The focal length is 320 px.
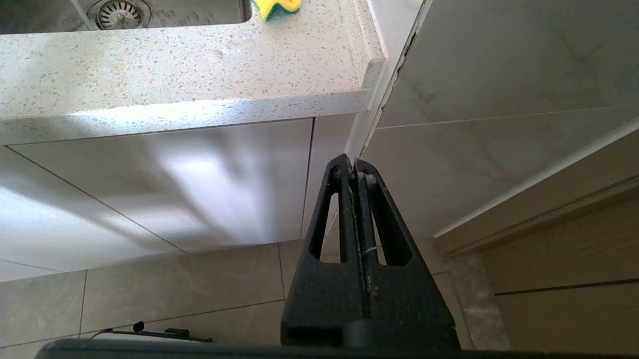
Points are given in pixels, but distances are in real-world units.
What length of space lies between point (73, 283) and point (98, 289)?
0.092m

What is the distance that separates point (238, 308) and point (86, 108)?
1.005 metres

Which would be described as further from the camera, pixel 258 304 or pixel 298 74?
pixel 258 304

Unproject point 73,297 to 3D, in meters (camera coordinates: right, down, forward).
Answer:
(-0.878, 0.396, 1.119)

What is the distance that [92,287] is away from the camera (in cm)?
113.2

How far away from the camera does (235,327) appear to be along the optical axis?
112.0 centimetres

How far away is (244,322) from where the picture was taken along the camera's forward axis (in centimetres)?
112.8

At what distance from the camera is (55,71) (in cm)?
28.8

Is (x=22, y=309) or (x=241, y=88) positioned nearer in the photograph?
(x=241, y=88)

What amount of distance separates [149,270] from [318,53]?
3.743ft

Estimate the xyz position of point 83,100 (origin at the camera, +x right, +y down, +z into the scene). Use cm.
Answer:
(-21.0, -7.3, 27.8)

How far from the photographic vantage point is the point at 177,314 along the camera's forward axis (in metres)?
1.122

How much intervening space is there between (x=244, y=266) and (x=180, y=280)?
230 millimetres

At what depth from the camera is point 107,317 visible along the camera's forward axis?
1108 mm

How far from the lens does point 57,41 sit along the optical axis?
301 millimetres

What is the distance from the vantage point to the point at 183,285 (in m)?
1.153
